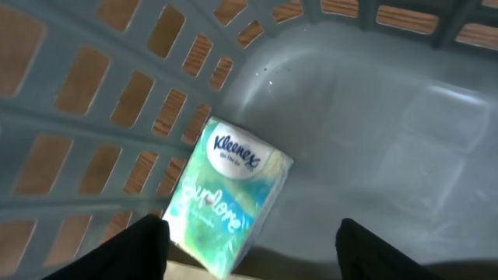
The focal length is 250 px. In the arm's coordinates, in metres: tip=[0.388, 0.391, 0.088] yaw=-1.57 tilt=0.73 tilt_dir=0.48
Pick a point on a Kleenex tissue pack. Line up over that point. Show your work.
Kleenex tissue pack: pixel (230, 193)
Going straight down, the gripper lands at: (286, 214)
Offset right in the picture ≈ -0.024 m
Offset up in the picture ≈ 0.012 m
Picture right, in the arm's axes = (cos(yaw), sin(yaw)) = (cos(-1.57), sin(-1.57)) = (0.001, -1.000)
Picture up, in the arm's axes = (-sin(yaw), cos(yaw)) = (1.000, 0.001)
Move = offset right × picture right + offset up × picture up = -0.024 × (0.001, -1.000) + 0.012 × (1.000, 0.001) = (0.012, 0.024) m
Goal = tip + move = (0.388, 0.391) + (0.012, 0.024) = (0.400, 0.415) m
Length of the move = √(0.012² + 0.024²) = 0.027 m
Lined up before moving (within 0.02 m)? 0.027 ≥ 0.02, so no
